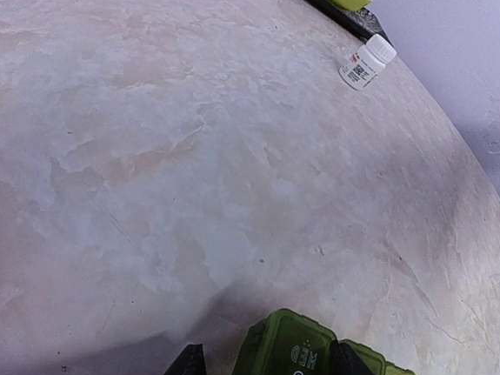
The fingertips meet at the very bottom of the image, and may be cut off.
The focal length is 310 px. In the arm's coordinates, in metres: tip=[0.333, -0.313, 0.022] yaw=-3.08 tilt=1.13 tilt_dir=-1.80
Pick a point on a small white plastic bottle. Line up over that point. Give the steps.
Small white plastic bottle: pixel (370, 61)
Where the gripper would land: (267, 357)
Error right in the picture ~ 0.110 m
Error up in the picture ~ 0.254 m
Picture right, in the arm's axes = (cos(yaw), sin(yaw)) = (cos(-3.08), sin(-3.08)) = (-0.998, -0.062)
Picture up, in the arm's axes = (-sin(yaw), cos(yaw)) = (0.062, -0.998)
Move = error right * picture right + error up * picture up = 0.110 * (-0.998, -0.062) + 0.254 * (0.062, -0.998) = (-0.094, -0.260) m
Goal = tip + move = (0.333, -0.313) + (-0.094, -0.260) = (0.239, -0.573) m
Distance to move = sqrt((-0.094)**2 + (-0.260)**2) = 0.276 m
Lined up to begin with (within 0.02 m)? 0.276 >= 0.02, so no
